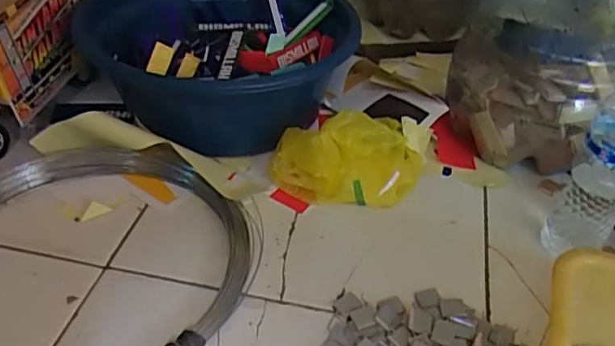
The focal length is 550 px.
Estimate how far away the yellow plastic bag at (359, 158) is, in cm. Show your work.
Edges: (271, 155), (424, 164)
Real size: about 18.4 cm
Apparent size = sqrt((424 - 271)^2 + (164 - 155)^2) = 153 px
Depth = focal length * real size / apparent size = 550 * 18.4 / 153 = 66.1 cm
